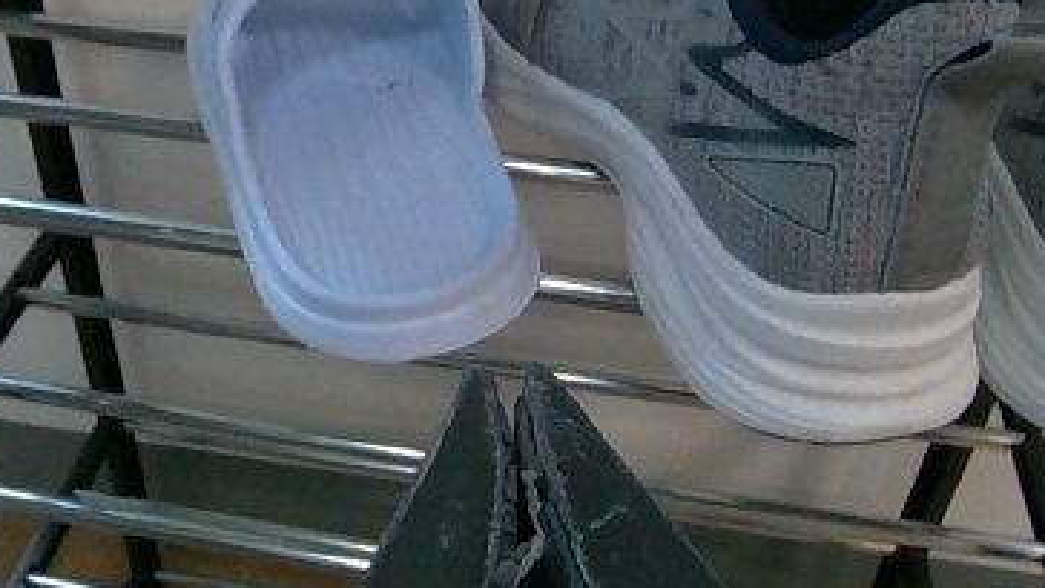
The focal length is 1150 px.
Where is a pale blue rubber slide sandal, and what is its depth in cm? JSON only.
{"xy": [337, 53], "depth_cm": 44.2}
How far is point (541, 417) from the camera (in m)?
0.09
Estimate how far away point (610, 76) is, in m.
0.35
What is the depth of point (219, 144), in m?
0.39
